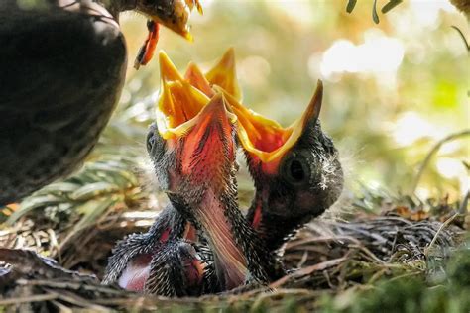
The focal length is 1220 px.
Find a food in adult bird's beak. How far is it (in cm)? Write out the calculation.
Location: (148, 45)
Edges: (138, 68), (156, 23)
Span in pixels = √((156 − 138)² + (68 − 23)²) = 48 px
Real span ≈ 2.0 cm
Depth = focal length × real span ÷ span in pixels = 1220 × 2.0 ÷ 48 = 50.8 cm
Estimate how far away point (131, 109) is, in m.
0.61
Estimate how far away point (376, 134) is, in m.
0.69
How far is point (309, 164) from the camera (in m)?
0.47
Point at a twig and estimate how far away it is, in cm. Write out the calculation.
Location: (307, 271)
Edges: (269, 285), (346, 257)
Span in pixels = √((346 − 269)² + (285 − 257)²) = 82 px
Real span ≈ 2.8 cm
Depth = focal length × real span ÷ span in pixels = 1220 × 2.8 ÷ 82 = 41.7 cm
